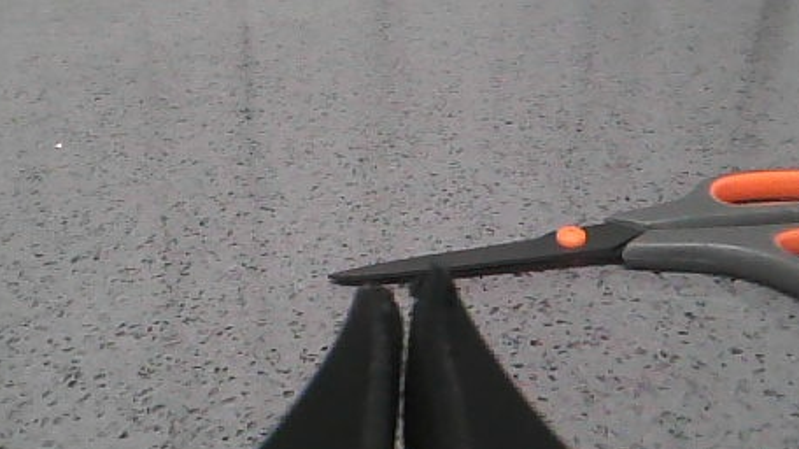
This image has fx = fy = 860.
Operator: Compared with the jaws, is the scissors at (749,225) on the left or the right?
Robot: right
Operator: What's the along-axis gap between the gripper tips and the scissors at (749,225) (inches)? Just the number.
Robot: 6.6
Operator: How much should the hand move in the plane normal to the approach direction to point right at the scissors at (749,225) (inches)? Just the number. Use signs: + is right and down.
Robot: [4.8, 2.8]
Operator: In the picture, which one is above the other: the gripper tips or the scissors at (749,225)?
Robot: the scissors at (749,225)
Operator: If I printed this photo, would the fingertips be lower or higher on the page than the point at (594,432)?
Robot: higher
